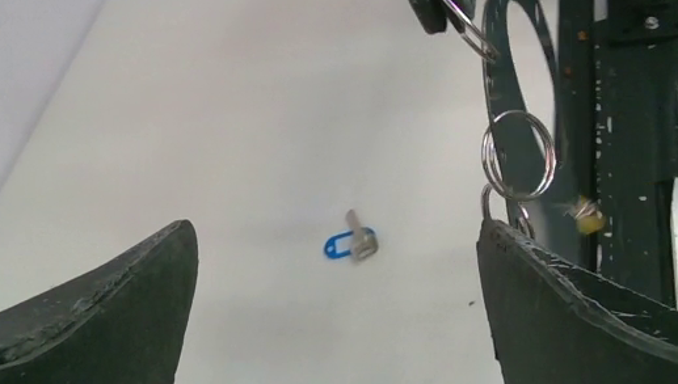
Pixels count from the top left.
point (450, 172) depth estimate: 19.7 in
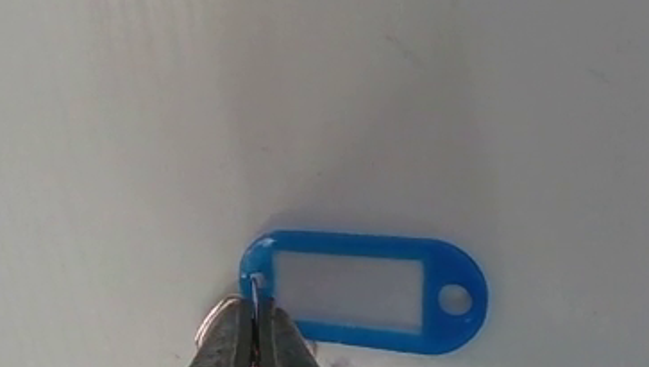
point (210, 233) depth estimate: 6.4 in
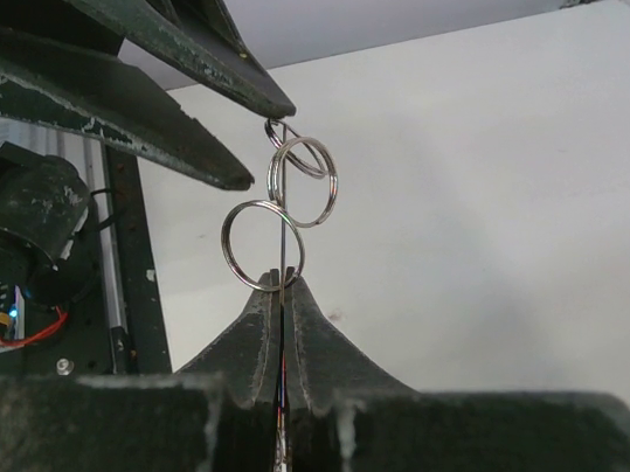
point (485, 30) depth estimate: 27.1 in
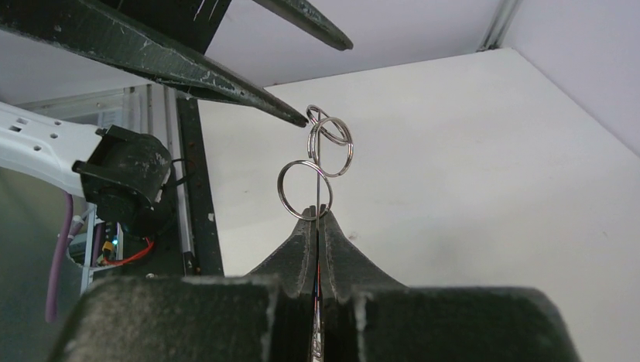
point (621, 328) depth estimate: 15.6 in
